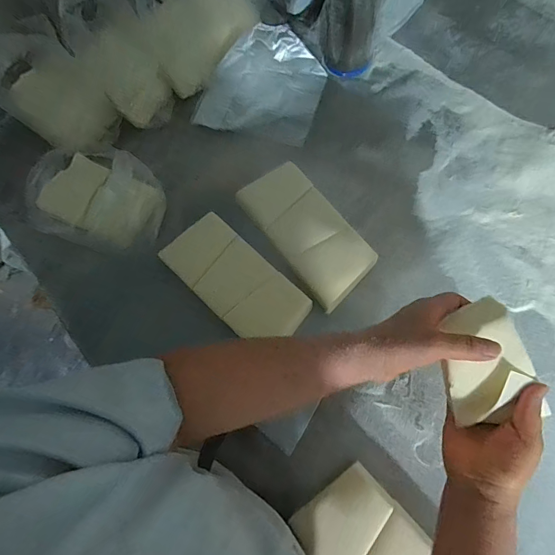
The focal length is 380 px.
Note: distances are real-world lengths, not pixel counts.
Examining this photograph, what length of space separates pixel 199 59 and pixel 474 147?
0.520 meters

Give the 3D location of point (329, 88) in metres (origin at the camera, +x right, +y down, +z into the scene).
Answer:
(0.096, -0.353, 0.670)

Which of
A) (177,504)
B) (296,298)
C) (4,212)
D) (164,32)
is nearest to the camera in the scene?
(177,504)

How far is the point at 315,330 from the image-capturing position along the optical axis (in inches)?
21.35

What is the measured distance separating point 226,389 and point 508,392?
10.24 inches

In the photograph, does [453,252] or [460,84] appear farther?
[460,84]

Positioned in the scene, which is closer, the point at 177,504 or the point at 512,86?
the point at 177,504

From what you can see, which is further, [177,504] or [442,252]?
[442,252]

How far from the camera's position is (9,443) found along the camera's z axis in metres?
0.196

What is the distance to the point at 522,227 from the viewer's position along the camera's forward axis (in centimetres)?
55.9

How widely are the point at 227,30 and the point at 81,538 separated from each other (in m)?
0.752

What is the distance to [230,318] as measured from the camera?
53.9 cm

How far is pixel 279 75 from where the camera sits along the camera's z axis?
685mm

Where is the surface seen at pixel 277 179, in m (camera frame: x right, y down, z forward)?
(0.001, -0.155, 0.578)

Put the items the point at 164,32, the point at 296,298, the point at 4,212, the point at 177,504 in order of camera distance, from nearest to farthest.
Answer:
1. the point at 177,504
2. the point at 296,298
3. the point at 164,32
4. the point at 4,212

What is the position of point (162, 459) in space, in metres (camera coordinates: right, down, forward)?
(-0.081, 0.127, 0.282)

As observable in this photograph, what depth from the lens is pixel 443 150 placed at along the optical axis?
611 millimetres

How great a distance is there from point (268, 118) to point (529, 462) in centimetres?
59.8

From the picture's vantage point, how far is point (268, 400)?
1.195ft

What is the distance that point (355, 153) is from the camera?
62.7cm

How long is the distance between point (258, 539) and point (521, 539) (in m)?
0.370

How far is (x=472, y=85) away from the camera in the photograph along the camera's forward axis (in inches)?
24.85

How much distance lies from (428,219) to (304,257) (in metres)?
0.215
